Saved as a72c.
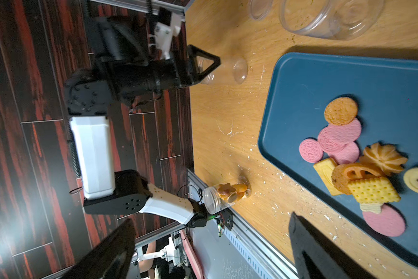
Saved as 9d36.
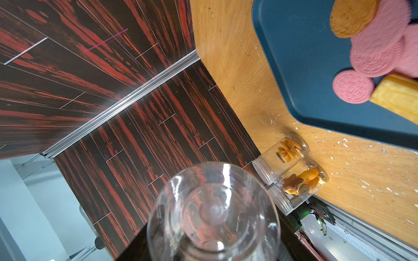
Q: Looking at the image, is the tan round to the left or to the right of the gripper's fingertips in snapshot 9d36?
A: Right
